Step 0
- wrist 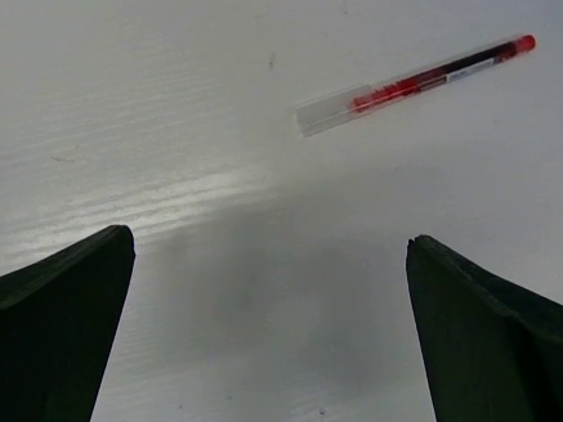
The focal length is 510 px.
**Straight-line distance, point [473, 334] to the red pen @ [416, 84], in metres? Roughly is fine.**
0.20m

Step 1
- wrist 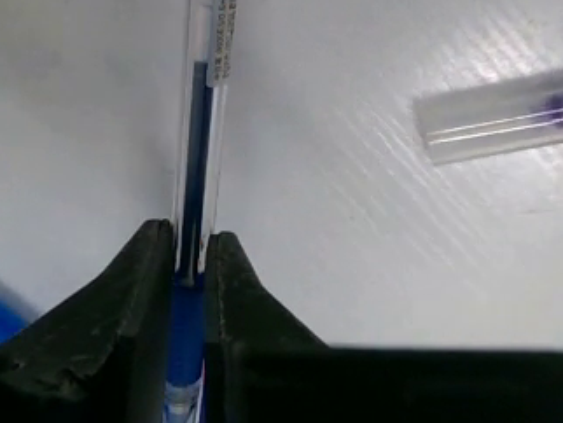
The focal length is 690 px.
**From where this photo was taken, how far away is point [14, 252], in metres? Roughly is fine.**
0.22m

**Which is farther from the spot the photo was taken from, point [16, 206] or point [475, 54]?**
Point [16, 206]

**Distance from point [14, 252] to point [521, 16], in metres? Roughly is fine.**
0.17m

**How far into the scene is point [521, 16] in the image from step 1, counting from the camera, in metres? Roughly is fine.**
0.17m

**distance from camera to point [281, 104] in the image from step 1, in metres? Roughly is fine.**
0.19m

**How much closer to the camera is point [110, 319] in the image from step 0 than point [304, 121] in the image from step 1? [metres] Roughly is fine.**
0.05m

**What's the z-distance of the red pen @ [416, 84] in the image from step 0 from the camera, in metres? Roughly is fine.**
0.27m

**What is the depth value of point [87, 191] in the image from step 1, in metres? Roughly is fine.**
0.20m

